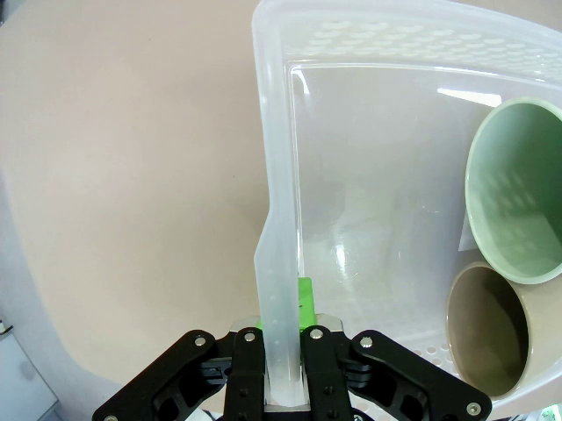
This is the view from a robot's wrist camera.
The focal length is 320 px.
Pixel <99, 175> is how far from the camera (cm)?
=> It's about 29.3 cm away.
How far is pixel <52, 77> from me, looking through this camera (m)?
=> It's 0.272 m away.
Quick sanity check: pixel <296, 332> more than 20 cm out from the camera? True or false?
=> false
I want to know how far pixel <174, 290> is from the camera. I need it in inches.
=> Pixel <174, 290> sits about 12.3 in away.
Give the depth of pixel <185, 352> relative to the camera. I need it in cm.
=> 9.9 cm.
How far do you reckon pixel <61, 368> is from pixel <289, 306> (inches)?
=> About 25.9 in.
